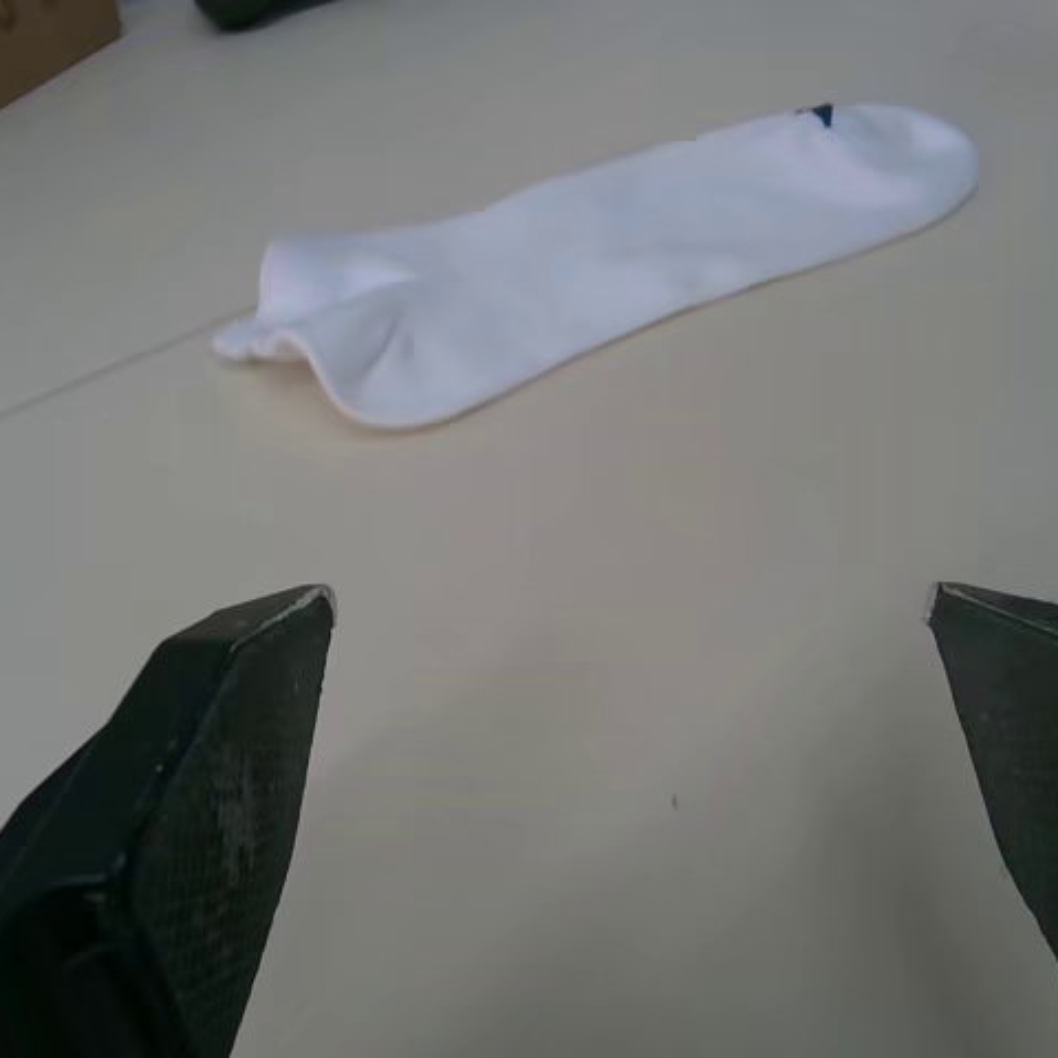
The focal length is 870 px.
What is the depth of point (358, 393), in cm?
21.7
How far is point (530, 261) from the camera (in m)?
0.257
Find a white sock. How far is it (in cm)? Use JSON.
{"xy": [426, 320], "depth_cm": 23.9}
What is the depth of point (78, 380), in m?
0.248
